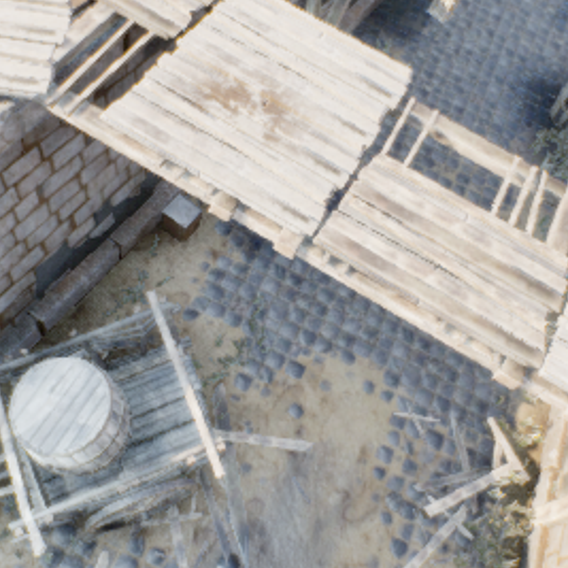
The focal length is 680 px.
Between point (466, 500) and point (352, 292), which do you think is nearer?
point (466, 500)

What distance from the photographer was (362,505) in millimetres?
8261

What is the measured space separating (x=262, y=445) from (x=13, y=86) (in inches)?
193

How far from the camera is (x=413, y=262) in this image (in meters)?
5.74

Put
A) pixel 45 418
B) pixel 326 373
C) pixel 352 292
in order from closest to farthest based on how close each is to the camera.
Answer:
pixel 45 418, pixel 326 373, pixel 352 292

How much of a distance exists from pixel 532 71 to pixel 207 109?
931cm

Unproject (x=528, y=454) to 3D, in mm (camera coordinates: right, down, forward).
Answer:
(3227, 2244, 9126)

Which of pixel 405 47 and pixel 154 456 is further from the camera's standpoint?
pixel 405 47

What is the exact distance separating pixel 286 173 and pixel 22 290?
369 cm

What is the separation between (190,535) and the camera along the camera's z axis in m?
7.64

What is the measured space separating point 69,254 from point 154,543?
3.50 metres

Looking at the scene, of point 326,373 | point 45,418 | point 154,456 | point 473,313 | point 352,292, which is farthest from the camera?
point 352,292

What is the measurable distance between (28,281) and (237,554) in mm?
3886

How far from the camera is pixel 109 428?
20.5 feet

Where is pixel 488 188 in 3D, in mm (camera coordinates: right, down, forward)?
(3371, -1599, 11358)

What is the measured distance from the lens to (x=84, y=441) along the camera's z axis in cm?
603

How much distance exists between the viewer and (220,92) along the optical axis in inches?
242

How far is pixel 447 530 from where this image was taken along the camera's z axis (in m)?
8.33

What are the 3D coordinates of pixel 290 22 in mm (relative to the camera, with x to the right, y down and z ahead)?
(56, -2648, 6843)

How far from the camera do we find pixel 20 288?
766 centimetres

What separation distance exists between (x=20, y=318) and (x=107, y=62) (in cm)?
319

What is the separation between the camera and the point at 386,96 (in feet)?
21.7
